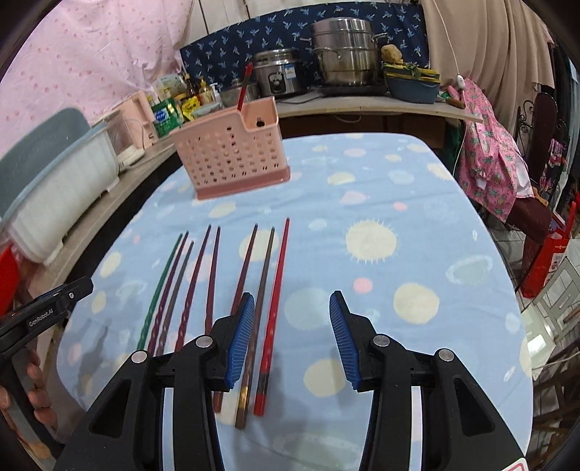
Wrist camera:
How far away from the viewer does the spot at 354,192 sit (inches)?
12.6
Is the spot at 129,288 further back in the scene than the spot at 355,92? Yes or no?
No
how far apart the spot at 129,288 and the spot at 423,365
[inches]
14.4
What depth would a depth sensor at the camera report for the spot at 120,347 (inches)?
8.0
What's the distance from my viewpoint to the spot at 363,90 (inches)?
28.6
